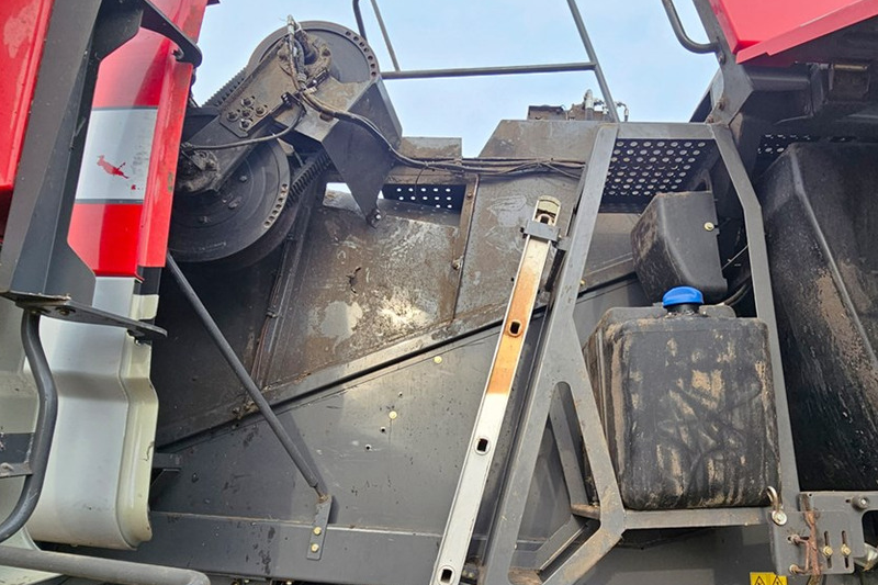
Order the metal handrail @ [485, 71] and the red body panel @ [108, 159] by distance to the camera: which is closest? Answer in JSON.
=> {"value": "red body panel"}
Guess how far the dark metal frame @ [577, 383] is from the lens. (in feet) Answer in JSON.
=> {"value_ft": 6.3}
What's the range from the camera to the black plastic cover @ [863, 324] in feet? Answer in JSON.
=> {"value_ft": 6.4}
